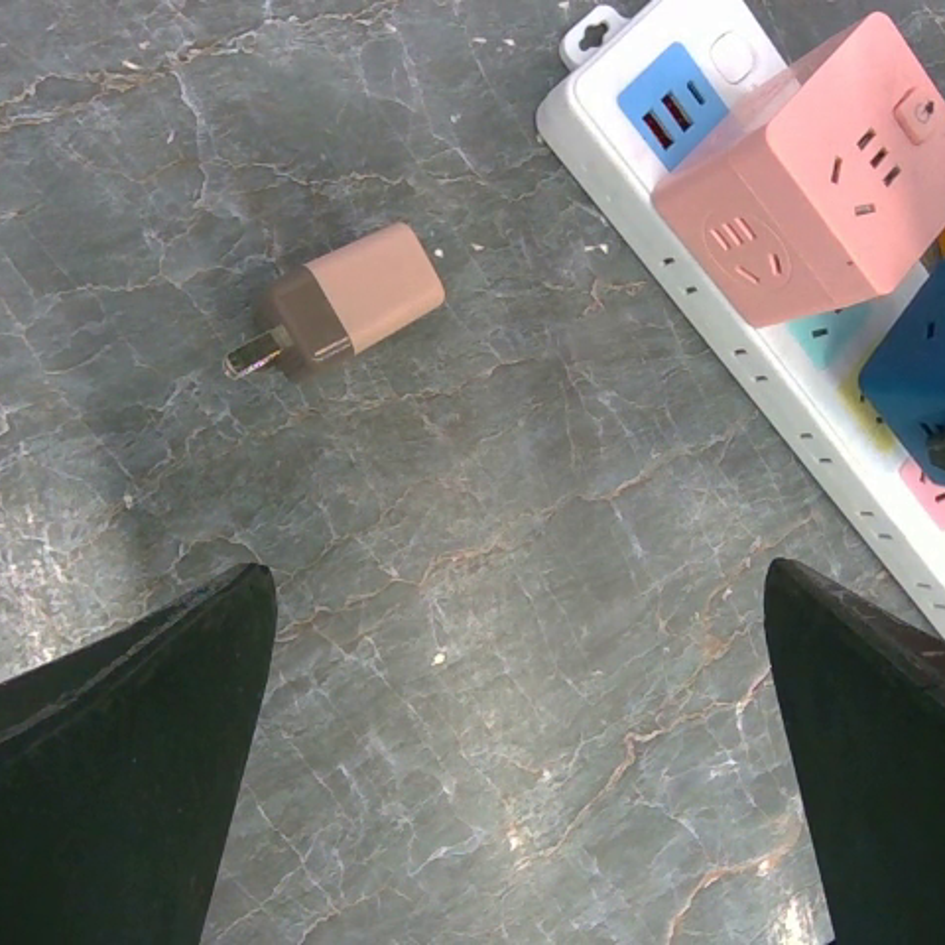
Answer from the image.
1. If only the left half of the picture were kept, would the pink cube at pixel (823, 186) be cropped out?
Yes.
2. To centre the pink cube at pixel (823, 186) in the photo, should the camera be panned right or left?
Right.
